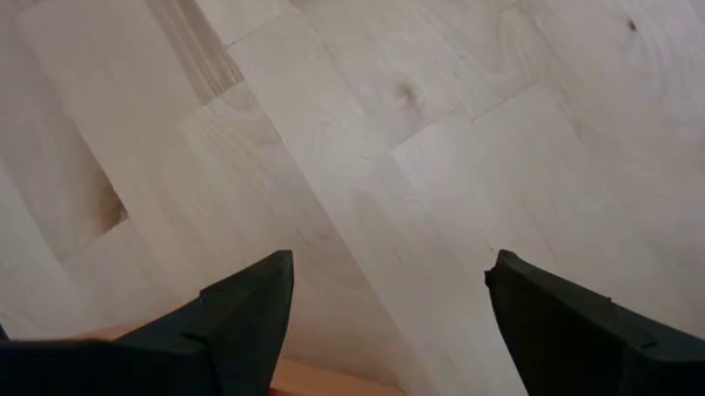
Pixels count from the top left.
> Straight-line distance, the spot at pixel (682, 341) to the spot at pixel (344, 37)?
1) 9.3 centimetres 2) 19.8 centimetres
2) 19.8 centimetres
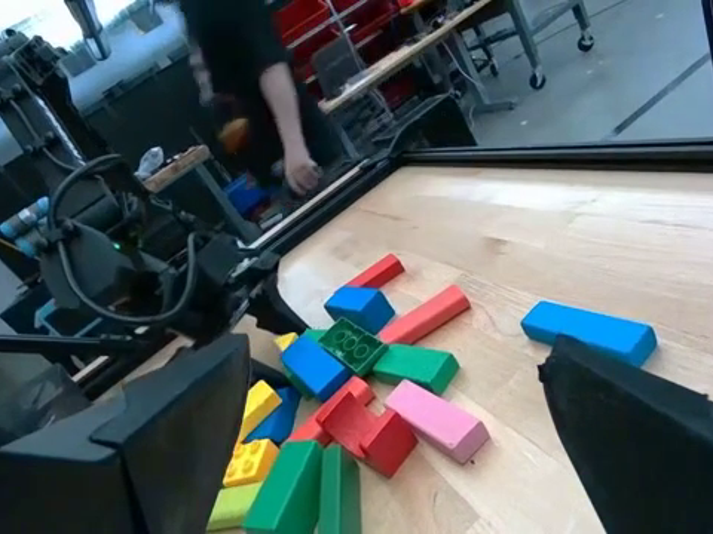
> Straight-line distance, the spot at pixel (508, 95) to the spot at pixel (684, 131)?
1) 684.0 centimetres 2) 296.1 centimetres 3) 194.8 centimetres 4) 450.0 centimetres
3) 194.8 centimetres
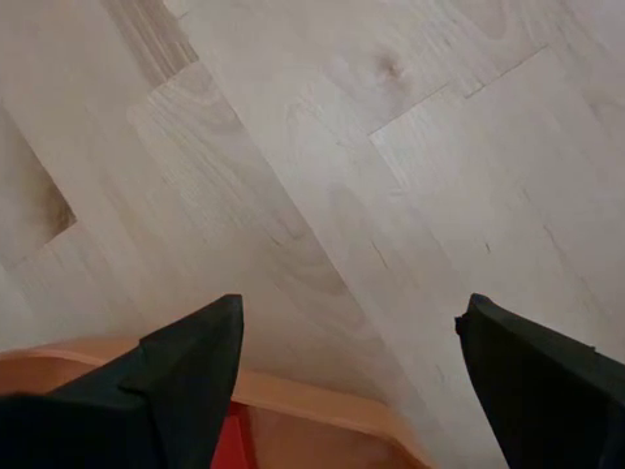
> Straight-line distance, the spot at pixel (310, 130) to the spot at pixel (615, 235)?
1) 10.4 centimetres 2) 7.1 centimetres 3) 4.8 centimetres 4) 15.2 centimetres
4) 15.2 centimetres
